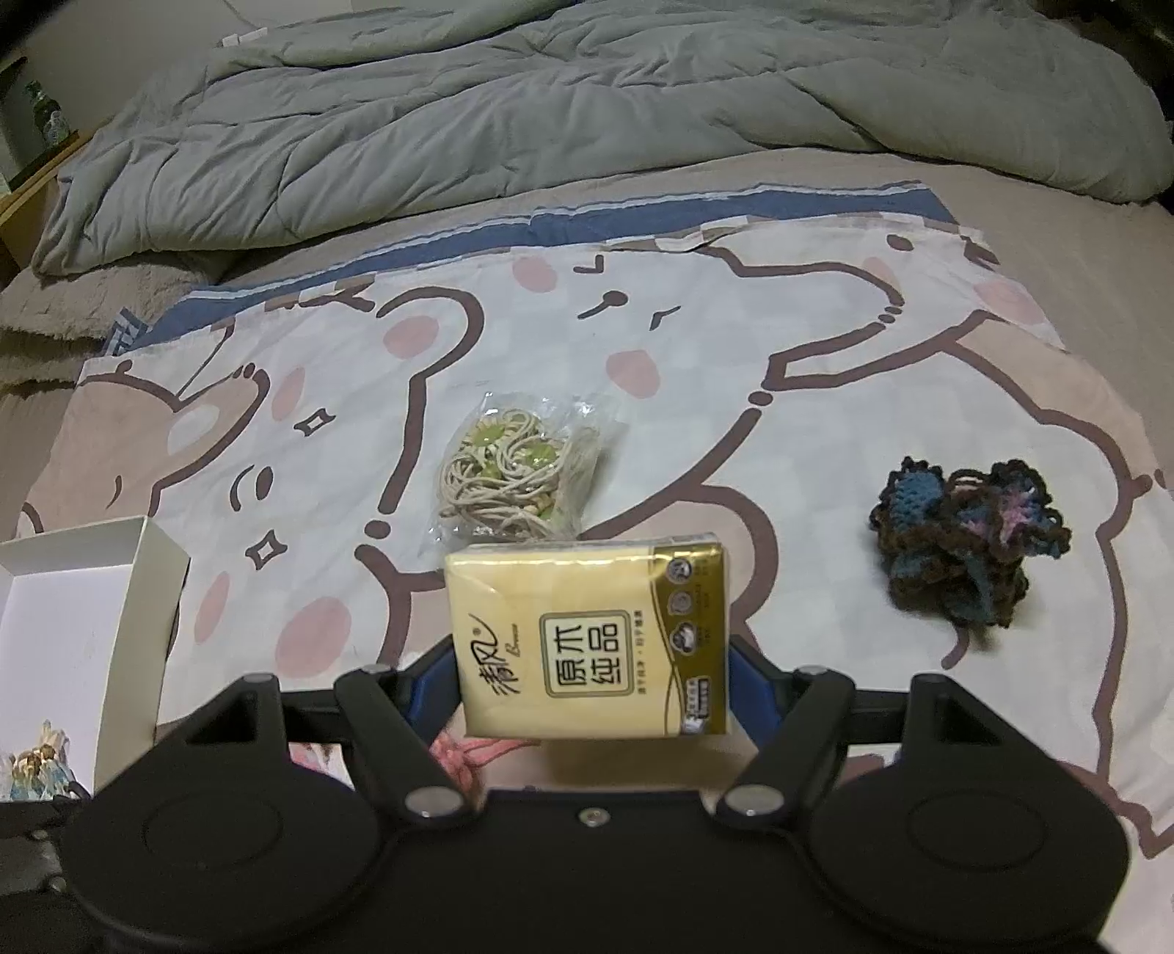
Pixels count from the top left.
- Say the depth of the grey duvet at pixel (320,127). A rough figure will do. Answer in a sentence.
- The distance from the camera to the grey duvet at pixel (320,127) comes out to 47 cm.
- Is the yellow tissue pack at pixel (577,641)'s width under 4 cm? (yes/no)
- no
